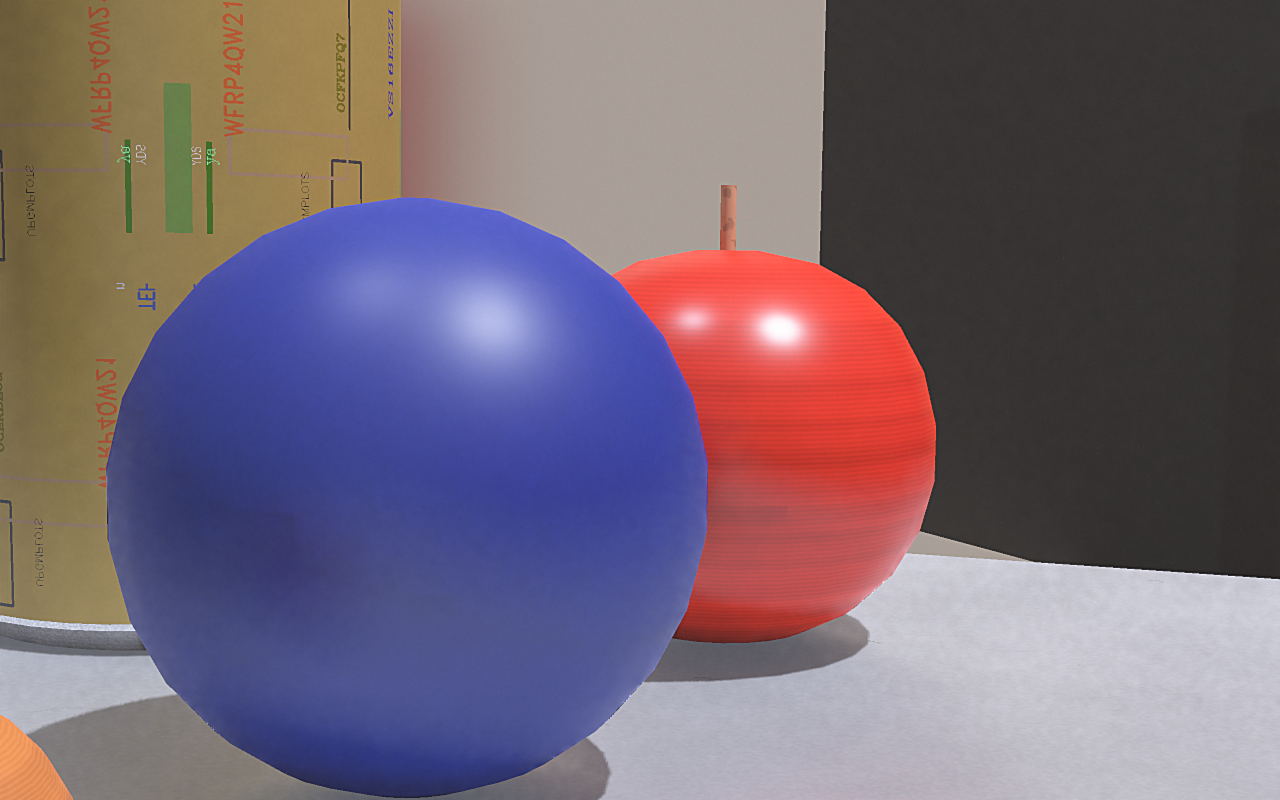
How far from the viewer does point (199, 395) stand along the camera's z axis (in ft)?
0.490

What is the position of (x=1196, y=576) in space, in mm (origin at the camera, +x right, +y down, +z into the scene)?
(108, 34, 299)

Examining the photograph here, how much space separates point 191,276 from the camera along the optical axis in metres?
0.226

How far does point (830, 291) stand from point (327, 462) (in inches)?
4.14

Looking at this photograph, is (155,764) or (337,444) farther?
(155,764)

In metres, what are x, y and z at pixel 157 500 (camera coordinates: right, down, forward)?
(-0.047, 0.010, 0.150)

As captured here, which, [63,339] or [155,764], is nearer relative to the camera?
[155,764]

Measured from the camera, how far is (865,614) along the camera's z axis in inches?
10.39

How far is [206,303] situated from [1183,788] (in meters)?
0.123

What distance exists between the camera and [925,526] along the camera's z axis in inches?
202.49

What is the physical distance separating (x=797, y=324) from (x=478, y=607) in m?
0.089

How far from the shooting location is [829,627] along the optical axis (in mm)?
254

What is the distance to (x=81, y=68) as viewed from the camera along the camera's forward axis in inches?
8.72

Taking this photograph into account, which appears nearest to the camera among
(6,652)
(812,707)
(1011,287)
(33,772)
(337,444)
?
(33,772)

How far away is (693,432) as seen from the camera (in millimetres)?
167

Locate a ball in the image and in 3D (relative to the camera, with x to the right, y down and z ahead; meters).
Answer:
(407, 498), at (-0.021, 0.009, 0.143)

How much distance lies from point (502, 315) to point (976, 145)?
192.36 inches

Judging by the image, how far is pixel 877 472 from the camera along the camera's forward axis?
0.221 m
